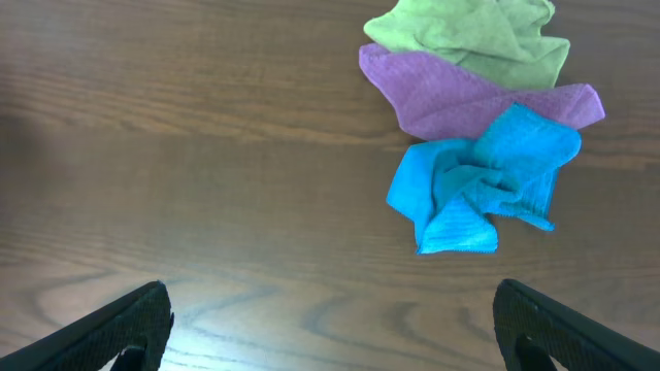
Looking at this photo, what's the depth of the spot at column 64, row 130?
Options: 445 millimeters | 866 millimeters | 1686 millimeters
445 millimeters

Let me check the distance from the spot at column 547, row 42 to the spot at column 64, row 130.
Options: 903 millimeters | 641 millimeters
641 millimeters

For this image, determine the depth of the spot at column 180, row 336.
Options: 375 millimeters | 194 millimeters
375 millimeters

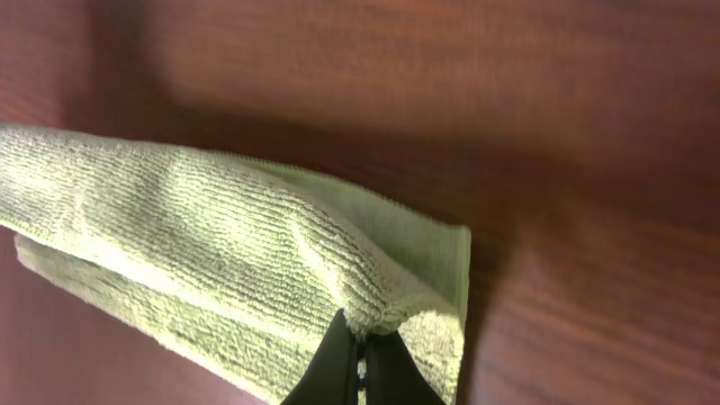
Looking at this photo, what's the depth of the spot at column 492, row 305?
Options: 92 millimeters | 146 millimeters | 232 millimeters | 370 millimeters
146 millimeters

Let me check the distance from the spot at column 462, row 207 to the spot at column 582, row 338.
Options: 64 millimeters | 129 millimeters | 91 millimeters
64 millimeters

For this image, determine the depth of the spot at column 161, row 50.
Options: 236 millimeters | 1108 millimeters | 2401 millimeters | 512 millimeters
236 millimeters

